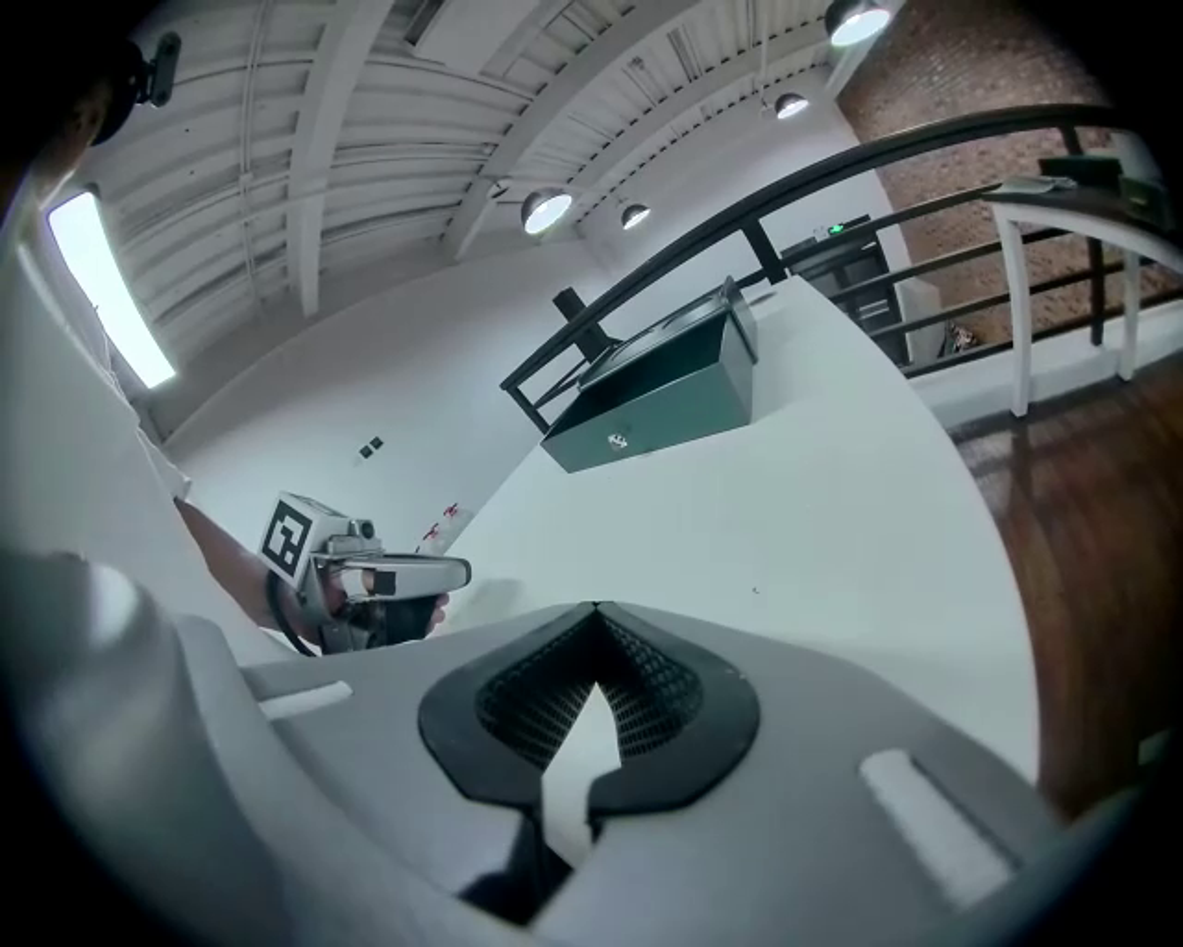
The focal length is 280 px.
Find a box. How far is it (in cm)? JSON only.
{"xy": [660, 396], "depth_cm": 22.1}
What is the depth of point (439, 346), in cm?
259.4
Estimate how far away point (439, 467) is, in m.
2.475
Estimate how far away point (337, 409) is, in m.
1.950
